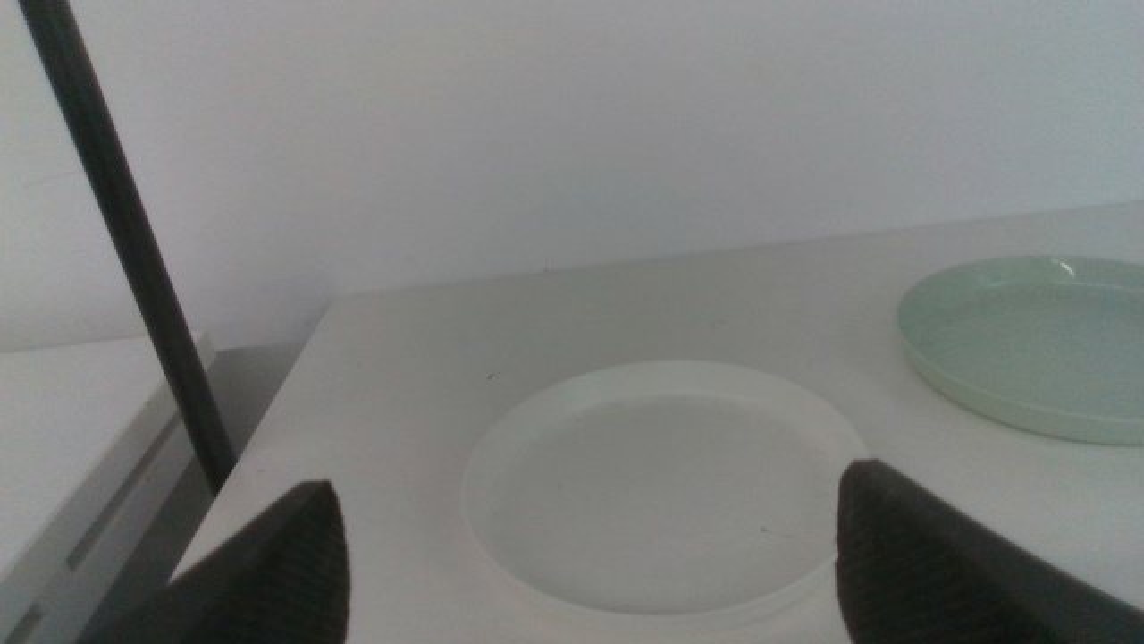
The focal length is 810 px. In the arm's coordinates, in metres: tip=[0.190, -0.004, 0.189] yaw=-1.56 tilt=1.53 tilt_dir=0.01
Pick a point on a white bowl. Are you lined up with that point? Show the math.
White bowl: at (662, 483)
Going straight down, the gripper lands: below the picture
Error right in the picture: about 0.023 m
Error up in the picture: about 0.218 m
Picture right, in the arm's axes = (cos(yaw), sin(yaw)) = (cos(-1.56), sin(-1.56)) = (0.011, -1.000)
Picture up, in the arm's axes = (-sin(yaw), cos(yaw)) = (1.000, 0.011)
Move = error right * picture right + error up * picture up = 0.023 * (0.011, -1.000) + 0.218 * (1.000, 0.011) = (0.218, -0.021) m
Target = tip + move = (0.190, -0.004) + (0.218, -0.021) = (0.408, -0.025) m
Length of the move = sqrt(0.218^2 + (-0.021)^2) = 0.219 m
Lined up (within 0.02 m)? 0.219 >= 0.02, so no
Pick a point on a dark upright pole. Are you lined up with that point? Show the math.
Dark upright pole: at (126, 251)
Going straight down, the gripper lands: below the picture
Error right in the picture: about -0.217 m
Error up in the picture: about 0.268 m
Picture right, in the arm's axes = (cos(yaw), sin(yaw)) = (cos(-1.56), sin(-1.56)) = (0.011, -1.000)
Picture up, in the arm's axes = (-sin(yaw), cos(yaw)) = (1.000, 0.011)
Move = error right * picture right + error up * picture up = -0.217 * (0.011, -1.000) + 0.268 * (1.000, 0.011) = (0.266, 0.220) m
Target = tip + move = (0.190, -0.004) + (0.266, 0.220) = (0.456, 0.216) m
Length of the move = sqrt(0.266^2 + 0.220^2) = 0.345 m
Lined up (within 0.02 m)? 0.345 >= 0.02, so no
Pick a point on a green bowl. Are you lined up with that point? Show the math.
Green bowl: at (1037, 342)
Going straight down, the gripper lands: below the picture
Error right in the picture: about 0.245 m
Error up in the picture: about 0.313 m
Picture right, in the arm's axes = (cos(yaw), sin(yaw)) = (cos(-1.56), sin(-1.56)) = (0.011, -1.000)
Picture up, in the arm's axes = (-sin(yaw), cos(yaw)) = (1.000, 0.011)
Move = error right * picture right + error up * picture up = 0.245 * (0.011, -1.000) + 0.313 * (1.000, 0.011) = (0.316, -0.242) m
Target = tip + move = (0.190, -0.004) + (0.316, -0.242) = (0.506, -0.246) m
Length of the move = sqrt(0.316^2 + (-0.242)^2) = 0.398 m
Lined up (within 0.02 m)? 0.398 >= 0.02, so no
